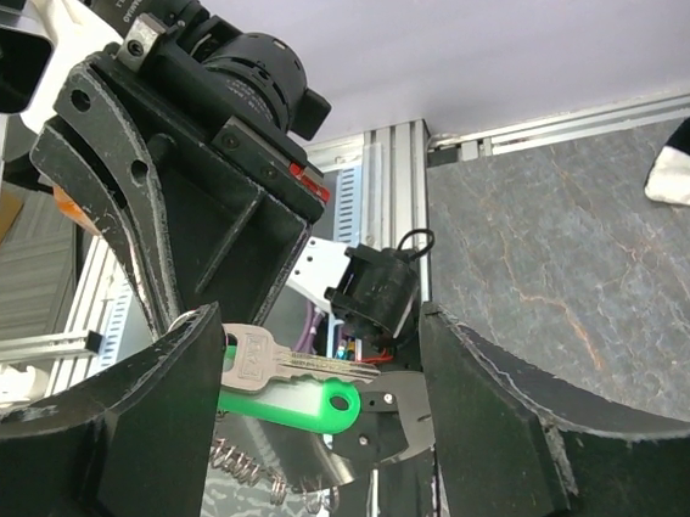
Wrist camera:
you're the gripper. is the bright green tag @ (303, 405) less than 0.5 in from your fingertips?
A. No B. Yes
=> A.
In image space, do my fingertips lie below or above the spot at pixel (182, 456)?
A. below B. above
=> B.
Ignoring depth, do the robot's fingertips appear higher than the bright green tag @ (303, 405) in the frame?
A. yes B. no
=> A.
